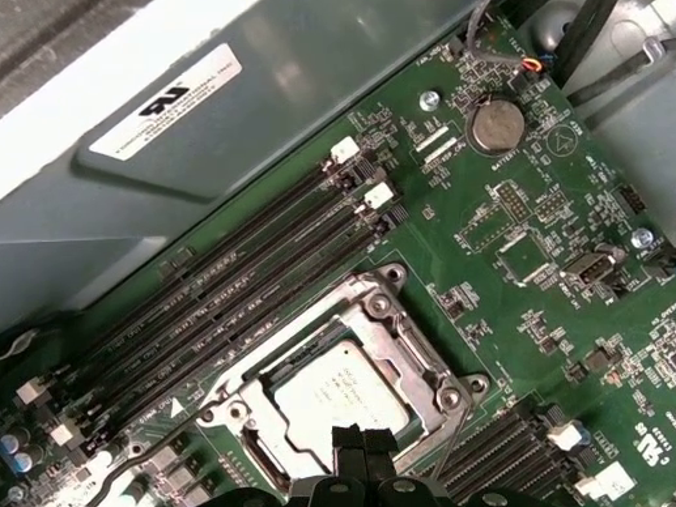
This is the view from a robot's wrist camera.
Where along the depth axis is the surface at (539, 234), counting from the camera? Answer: The surface at (539, 234) sits about 20.7 cm away.
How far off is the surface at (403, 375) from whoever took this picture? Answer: The depth is 20.2 cm.
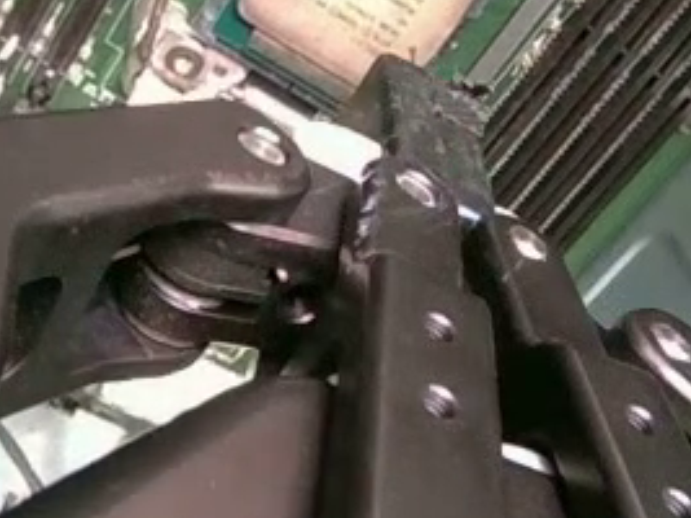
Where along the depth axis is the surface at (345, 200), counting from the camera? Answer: The surface at (345, 200) sits about 12.5 cm away.
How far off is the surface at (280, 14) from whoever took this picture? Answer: The depth is 21.7 cm.
